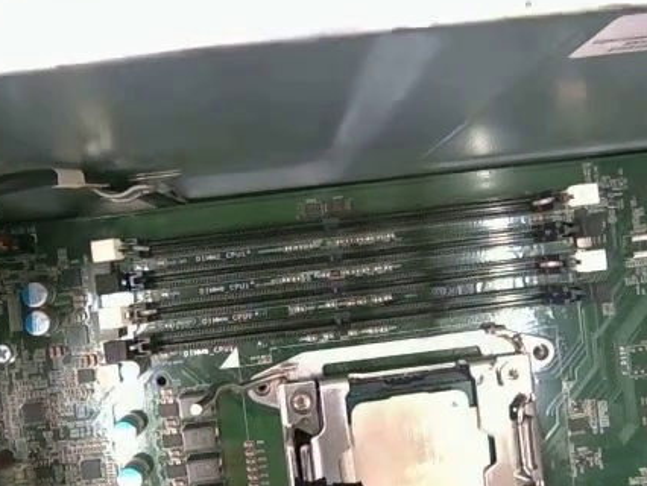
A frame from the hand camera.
- the point at (623, 61) or the point at (316, 268) nearer to camera
- the point at (623, 61)
- Estimate depth: the cpu @ (419, 467). Report lengths in cm. Say it as you would aloud.
- nineteen centimetres
- Estimate depth: the socket @ (523, 438). Report lengths in cm. Say it as you would aloud.
- twenty centimetres
- Camera distance of the point at (480, 456), in cm? Say it as you would aloud.
- twenty centimetres
- depth of the point at (442, 76)
Report lengths in cm. Say it as you would aloud.
- eleven centimetres
